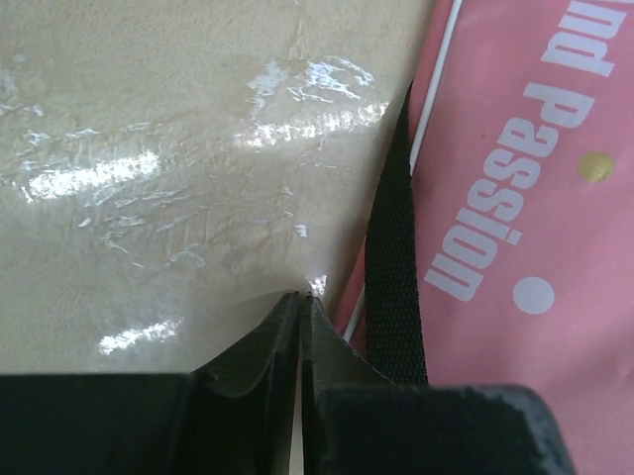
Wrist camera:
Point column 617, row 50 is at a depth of one hundred eighteen millimetres.
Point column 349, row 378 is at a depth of seventy-five millimetres.
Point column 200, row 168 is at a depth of one hundred thirty-seven millimetres.
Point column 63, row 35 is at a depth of one hundred twenty-three millimetres.
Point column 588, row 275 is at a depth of one hundred fourteen millimetres.
